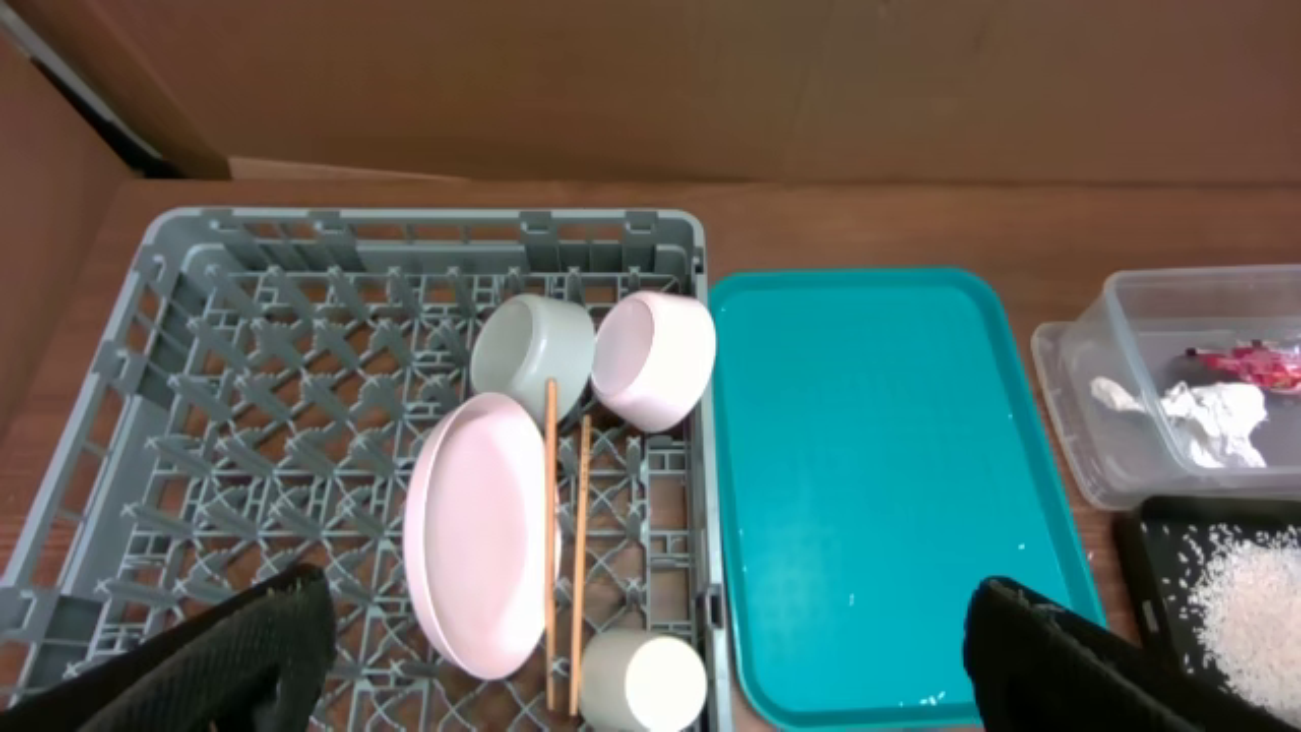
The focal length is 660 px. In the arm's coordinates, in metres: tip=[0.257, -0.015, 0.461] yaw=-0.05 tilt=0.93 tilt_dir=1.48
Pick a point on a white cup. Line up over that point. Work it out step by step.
White cup: at (645, 684)
Spot straight below the gripper: (619, 683)
Error right in the picture ~ 0.016 m
Error up in the picture ~ 0.000 m
Picture right, in the arm's axes = (cos(yaw), sin(yaw)) = (cos(-0.05), sin(-0.05)) = (0.999, -0.050)
Picture up, in the arm's axes = (-sin(yaw), cos(yaw)) = (0.050, 0.999)
Move = error right * picture right + error up * picture up = 0.016 * (0.999, -0.050) + 0.000 * (0.050, 0.999) = (0.016, -0.001) m
New position = tip + move = (0.257, -0.015) + (0.016, -0.001) = (0.273, -0.016) m
Distance to move = sqrt(0.016**2 + (-0.001)**2) = 0.016 m
Lined up before the move (within 0.02 m)? 0.016 < 0.02, so yes
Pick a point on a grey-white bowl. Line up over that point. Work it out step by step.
Grey-white bowl: at (535, 346)
Spot straight below the gripper: (619, 683)
Error right in the picture ~ -0.070 m
Error up in the picture ~ 0.230 m
Picture right, in the arm's axes = (cos(yaw), sin(yaw)) = (cos(-0.05), sin(-0.05)) = (0.999, -0.050)
Picture up, in the arm's axes = (-sin(yaw), cos(yaw)) = (0.050, 0.999)
Move = error right * picture right + error up * picture up = -0.070 * (0.999, -0.050) + 0.230 * (0.050, 0.999) = (-0.058, 0.233) m
New position = tip + move = (0.257, -0.015) + (-0.058, 0.233) = (0.199, 0.218) m
Distance to move = sqrt((-0.058)**2 + 0.233**2) = 0.240 m
Lined up before the move (within 0.02 m)? 0.240 >= 0.02, so no
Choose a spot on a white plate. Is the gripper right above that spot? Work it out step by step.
White plate: at (484, 533)
Spot straight below the gripper: (619, 683)
Error right in the picture ~ -0.095 m
Error up in the picture ~ 0.092 m
Picture right, in the arm's axes = (cos(yaw), sin(yaw)) = (cos(-0.05), sin(-0.05)) = (0.999, -0.050)
Picture up, in the arm's axes = (-sin(yaw), cos(yaw)) = (0.050, 0.999)
Move = error right * picture right + error up * picture up = -0.095 * (0.999, -0.050) + 0.092 * (0.050, 0.999) = (-0.090, 0.097) m
New position = tip + move = (0.257, -0.015) + (-0.090, 0.097) = (0.167, 0.082) m
Distance to move = sqrt((-0.090)**2 + 0.097**2) = 0.132 m
Lined up (within 0.02 m)? 0.132 >= 0.02, so no
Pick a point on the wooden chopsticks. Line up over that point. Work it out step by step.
Wooden chopsticks: at (580, 539)
Spot straight below the gripper: (619, 683)
Error right in the picture ~ -0.033 m
Error up in the picture ~ 0.105 m
Picture right, in the arm's axes = (cos(yaw), sin(yaw)) = (cos(-0.05), sin(-0.05)) = (0.999, -0.050)
Picture up, in the arm's axes = (-sin(yaw), cos(yaw)) = (0.050, 0.999)
Move = error right * picture right + error up * picture up = -0.033 * (0.999, -0.050) + 0.105 * (0.050, 0.999) = (-0.028, 0.107) m
New position = tip + move = (0.257, -0.015) + (-0.028, 0.107) = (0.229, 0.092) m
Distance to move = sqrt((-0.028)**2 + 0.107**2) = 0.111 m
Lined up before the move (within 0.02 m)? 0.111 >= 0.02, so no
